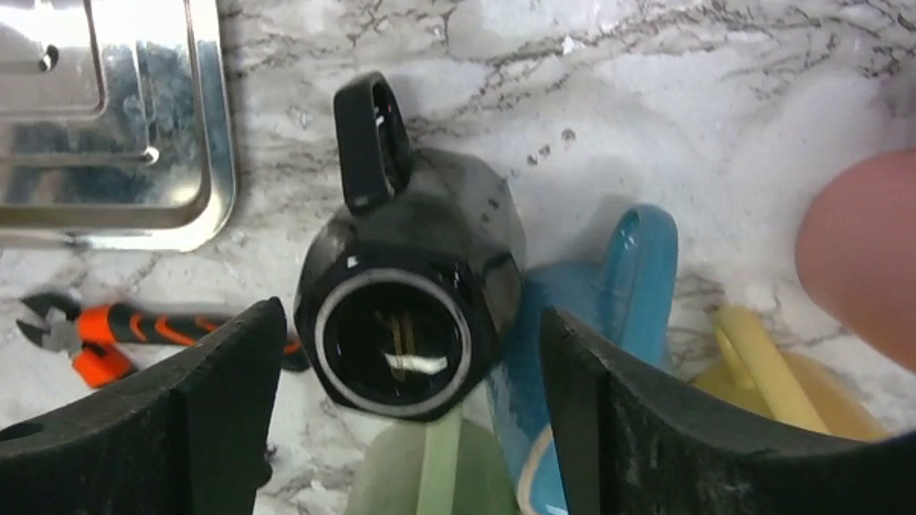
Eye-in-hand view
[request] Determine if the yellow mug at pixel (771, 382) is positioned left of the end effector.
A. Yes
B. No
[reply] B. No
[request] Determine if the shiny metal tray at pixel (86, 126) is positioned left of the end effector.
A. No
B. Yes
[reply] B. Yes
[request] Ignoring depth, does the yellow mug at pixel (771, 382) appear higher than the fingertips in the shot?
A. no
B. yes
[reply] A. no
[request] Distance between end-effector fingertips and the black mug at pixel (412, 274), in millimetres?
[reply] 23 millimetres
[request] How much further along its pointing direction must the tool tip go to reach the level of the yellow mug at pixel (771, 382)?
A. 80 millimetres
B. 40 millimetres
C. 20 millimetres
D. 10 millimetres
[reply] C. 20 millimetres
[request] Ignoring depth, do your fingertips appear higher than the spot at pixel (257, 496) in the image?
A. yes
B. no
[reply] A. yes
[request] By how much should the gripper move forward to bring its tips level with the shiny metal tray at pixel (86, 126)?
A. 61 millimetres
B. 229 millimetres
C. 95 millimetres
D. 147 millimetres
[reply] D. 147 millimetres
